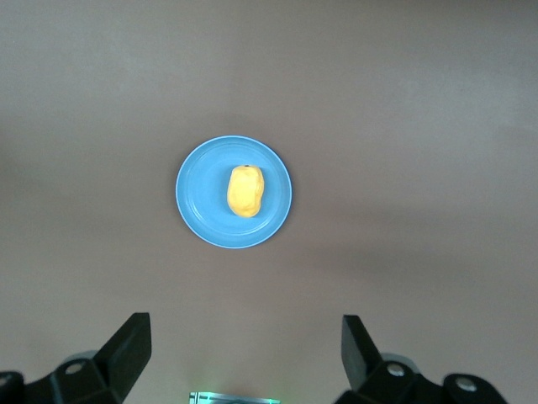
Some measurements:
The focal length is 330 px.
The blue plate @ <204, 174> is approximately 0.203 m in width.
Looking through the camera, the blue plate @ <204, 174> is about 0.572 m away.
